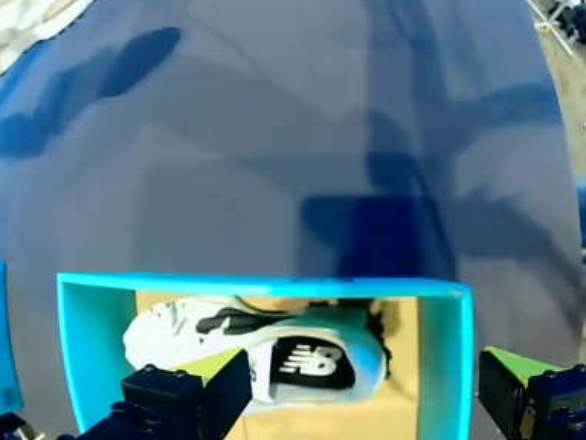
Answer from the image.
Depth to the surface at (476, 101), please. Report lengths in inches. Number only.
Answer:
14.0
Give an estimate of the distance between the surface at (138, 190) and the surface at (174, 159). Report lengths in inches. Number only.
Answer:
2.7
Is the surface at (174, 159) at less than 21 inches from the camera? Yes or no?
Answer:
Yes.
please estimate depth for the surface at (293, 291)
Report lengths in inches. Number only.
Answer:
8.5
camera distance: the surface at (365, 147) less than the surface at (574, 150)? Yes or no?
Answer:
Yes.
